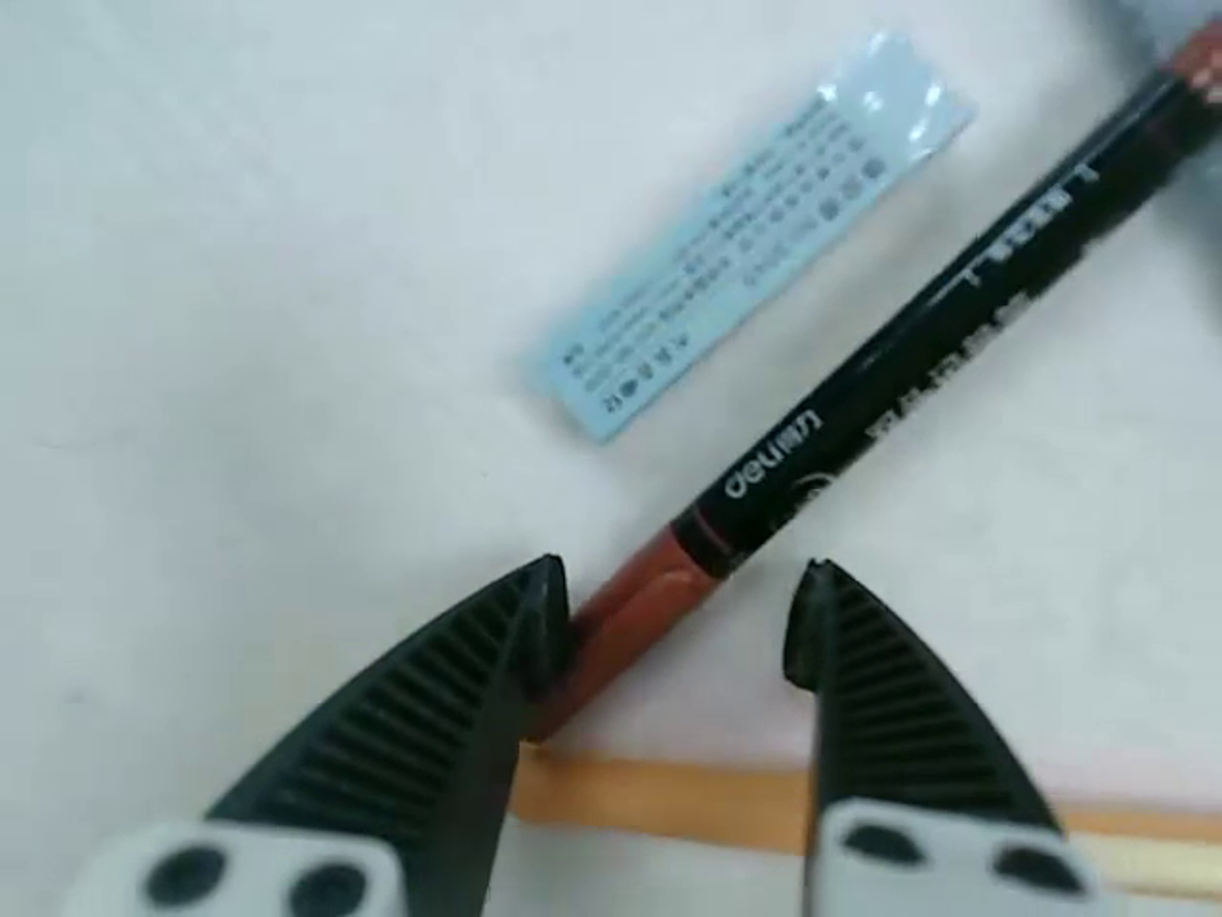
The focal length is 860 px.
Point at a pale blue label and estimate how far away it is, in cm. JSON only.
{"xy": [757, 230], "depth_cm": 12.4}
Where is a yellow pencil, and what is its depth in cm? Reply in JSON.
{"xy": [764, 801], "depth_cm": 13.8}
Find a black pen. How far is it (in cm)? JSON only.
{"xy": [898, 363], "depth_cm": 10.2}
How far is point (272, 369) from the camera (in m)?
0.156
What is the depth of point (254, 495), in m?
0.160
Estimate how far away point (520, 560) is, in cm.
14.7
